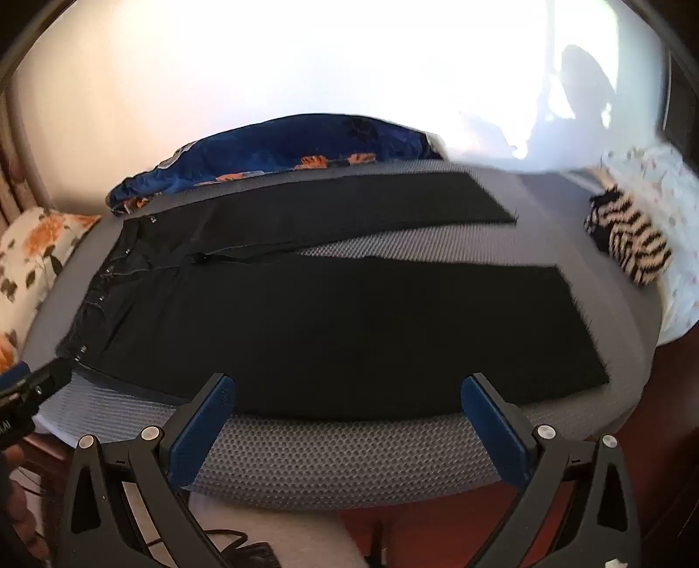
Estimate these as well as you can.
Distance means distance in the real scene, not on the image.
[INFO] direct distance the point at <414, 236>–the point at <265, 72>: 0.515 m
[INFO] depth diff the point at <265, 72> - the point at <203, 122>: -0.070 m
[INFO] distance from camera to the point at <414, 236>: 0.375 m
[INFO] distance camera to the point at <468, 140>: 0.557 m
